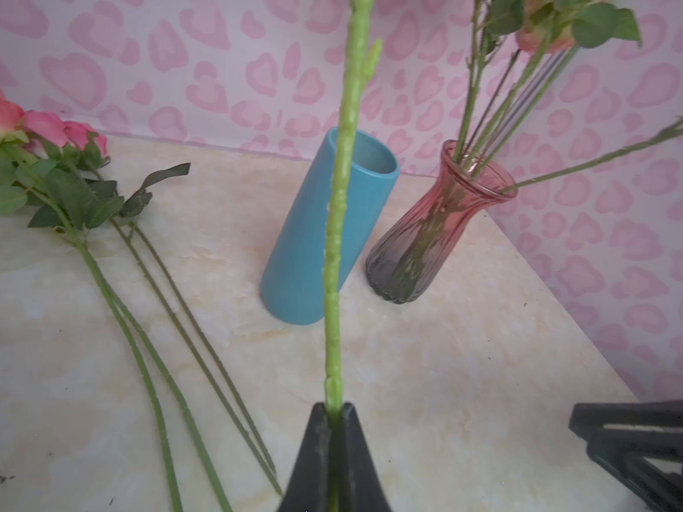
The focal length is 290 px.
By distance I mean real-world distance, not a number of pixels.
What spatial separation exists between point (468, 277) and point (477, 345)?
0.146m

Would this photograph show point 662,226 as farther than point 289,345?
Yes

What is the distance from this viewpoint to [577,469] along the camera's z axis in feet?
1.326

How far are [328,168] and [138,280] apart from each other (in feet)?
0.840

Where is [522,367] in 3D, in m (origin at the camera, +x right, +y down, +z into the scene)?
(0.298, 0.172, 0.484)

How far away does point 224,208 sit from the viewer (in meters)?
0.438

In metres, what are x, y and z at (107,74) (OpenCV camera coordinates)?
(-0.345, -0.252, 0.410)

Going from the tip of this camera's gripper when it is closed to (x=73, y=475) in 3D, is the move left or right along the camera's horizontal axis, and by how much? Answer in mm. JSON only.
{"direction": "left", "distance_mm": 203}

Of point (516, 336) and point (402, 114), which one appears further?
point (402, 114)

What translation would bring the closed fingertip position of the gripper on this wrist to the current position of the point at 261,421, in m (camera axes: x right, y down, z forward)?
(-0.078, 0.105, 0.193)

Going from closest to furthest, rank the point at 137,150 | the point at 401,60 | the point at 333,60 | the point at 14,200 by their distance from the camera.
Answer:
the point at 14,200
the point at 137,150
the point at 333,60
the point at 401,60

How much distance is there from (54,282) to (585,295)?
3.072 ft

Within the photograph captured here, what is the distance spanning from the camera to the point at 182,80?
45.2 cm

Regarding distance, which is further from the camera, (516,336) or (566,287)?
(566,287)

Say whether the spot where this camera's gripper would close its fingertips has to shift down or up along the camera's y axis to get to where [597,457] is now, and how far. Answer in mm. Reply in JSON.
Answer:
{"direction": "down", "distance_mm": 49}

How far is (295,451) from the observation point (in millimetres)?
284

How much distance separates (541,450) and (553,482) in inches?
1.28

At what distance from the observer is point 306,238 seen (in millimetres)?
273

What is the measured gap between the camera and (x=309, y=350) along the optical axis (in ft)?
1.158

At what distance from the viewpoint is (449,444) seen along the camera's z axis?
353 millimetres

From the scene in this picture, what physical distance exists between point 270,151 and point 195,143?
0.145 meters

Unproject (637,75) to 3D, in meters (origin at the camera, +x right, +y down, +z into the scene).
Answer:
(0.586, -0.335, 0.590)

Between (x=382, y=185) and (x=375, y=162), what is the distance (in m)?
0.050

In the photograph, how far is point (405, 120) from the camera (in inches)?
26.38

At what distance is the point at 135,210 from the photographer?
0.340m

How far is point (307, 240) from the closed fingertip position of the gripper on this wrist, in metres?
0.193

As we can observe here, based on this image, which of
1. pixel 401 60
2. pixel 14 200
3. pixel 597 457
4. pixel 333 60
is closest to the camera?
pixel 597 457
